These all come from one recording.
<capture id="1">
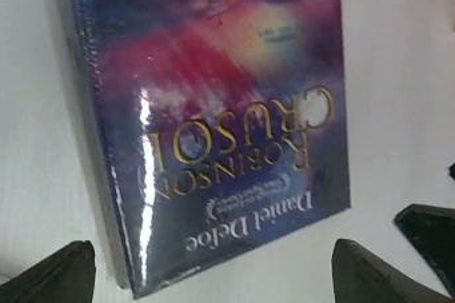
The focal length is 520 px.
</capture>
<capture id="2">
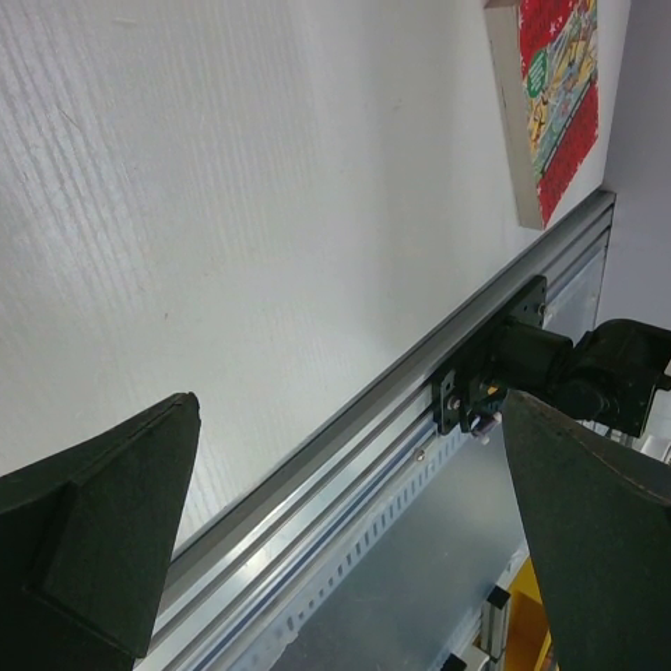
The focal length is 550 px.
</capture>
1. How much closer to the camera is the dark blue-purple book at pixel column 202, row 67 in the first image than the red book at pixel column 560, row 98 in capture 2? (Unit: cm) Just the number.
18
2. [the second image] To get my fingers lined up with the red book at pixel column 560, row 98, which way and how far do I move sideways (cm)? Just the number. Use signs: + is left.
-17
